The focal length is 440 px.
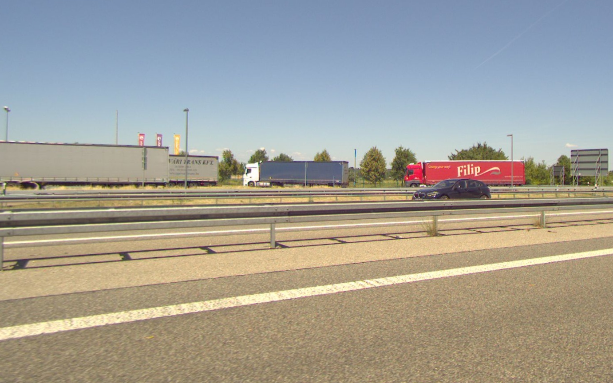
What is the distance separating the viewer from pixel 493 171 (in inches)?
2333

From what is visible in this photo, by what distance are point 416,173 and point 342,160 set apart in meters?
10.9

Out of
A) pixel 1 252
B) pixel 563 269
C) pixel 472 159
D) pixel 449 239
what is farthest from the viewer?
pixel 472 159

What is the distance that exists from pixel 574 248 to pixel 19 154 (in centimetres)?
4073

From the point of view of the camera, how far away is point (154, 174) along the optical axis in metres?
40.4

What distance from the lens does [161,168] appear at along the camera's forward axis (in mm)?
40676

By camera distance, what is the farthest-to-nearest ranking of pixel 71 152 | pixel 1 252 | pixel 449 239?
pixel 71 152, pixel 449 239, pixel 1 252

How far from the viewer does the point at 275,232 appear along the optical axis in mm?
9690

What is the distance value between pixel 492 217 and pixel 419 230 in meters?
4.46

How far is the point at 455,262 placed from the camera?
21.7 feet

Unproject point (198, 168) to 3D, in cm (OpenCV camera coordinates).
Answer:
(-1316, -279, 5493)

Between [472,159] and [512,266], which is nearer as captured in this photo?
[512,266]

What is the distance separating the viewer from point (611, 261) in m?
6.77

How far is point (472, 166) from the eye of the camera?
196 ft

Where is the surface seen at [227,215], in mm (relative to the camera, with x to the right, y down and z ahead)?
(-1308, 384, 7479)

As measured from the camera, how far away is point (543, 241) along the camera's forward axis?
8.53m

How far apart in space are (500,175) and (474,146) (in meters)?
15.9

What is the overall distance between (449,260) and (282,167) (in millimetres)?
60669

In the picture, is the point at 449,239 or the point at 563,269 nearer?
the point at 563,269

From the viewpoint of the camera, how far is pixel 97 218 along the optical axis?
21.9 ft

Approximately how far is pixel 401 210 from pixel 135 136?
241 ft

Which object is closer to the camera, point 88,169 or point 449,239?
point 449,239

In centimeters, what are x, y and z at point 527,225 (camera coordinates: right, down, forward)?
(594, 87, 1135)
